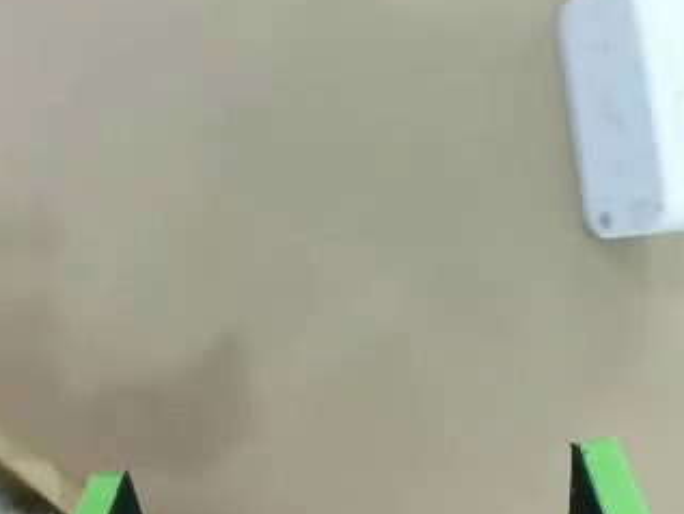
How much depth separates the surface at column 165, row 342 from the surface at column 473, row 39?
6.2 centimeters.

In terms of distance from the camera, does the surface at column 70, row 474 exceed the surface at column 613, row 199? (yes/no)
No.

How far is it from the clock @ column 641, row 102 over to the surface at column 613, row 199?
5.5 centimeters.

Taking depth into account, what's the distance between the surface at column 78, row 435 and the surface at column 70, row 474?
1.8 centimeters.

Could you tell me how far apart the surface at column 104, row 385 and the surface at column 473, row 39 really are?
25.5 centimeters.

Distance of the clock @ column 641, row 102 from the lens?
36.6 centimeters.

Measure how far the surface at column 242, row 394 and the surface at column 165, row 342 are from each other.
4.3 centimeters.

